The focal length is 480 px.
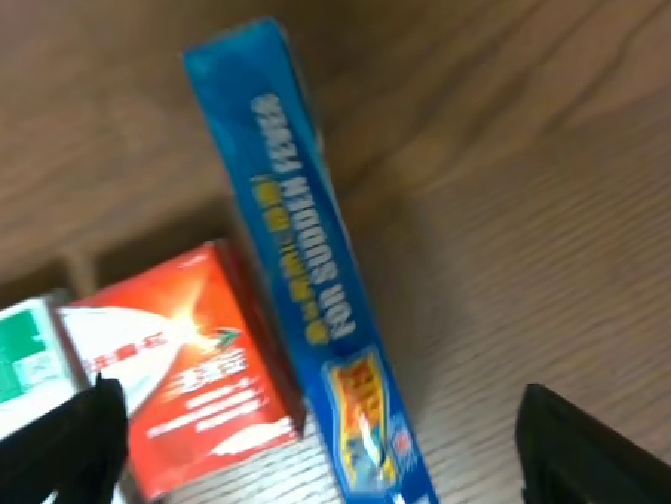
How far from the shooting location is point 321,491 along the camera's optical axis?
0.225 m

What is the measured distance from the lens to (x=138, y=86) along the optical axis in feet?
0.683

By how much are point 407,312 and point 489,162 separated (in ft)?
0.246

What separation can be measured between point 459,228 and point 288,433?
0.369 feet

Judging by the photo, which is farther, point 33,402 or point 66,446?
point 33,402

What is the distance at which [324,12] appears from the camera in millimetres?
206

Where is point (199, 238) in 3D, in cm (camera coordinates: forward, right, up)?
(21.4, -6.1, 0.6)

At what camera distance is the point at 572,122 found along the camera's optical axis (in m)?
0.211

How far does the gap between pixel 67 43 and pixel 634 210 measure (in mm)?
260

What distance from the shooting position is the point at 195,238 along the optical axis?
0.214 meters

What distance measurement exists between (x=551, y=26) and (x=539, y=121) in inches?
1.59

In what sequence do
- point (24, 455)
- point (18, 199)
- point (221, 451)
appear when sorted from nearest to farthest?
point (24, 455) → point (221, 451) → point (18, 199)

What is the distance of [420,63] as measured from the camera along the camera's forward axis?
20.8 centimetres

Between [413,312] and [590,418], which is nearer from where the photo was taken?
[590,418]

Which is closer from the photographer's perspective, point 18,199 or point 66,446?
point 66,446

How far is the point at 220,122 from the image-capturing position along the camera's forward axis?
11.1cm

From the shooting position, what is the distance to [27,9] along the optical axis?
0.205 meters

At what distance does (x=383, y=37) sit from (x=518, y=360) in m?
0.155

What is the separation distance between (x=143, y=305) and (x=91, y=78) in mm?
106

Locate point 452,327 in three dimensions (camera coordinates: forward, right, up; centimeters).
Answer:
(21.9, 5.2, -3.4)

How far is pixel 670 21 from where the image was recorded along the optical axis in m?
0.207

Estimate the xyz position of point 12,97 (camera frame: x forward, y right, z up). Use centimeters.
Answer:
(20.8, -14.4, 6.9)

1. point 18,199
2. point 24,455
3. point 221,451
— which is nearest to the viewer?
point 24,455
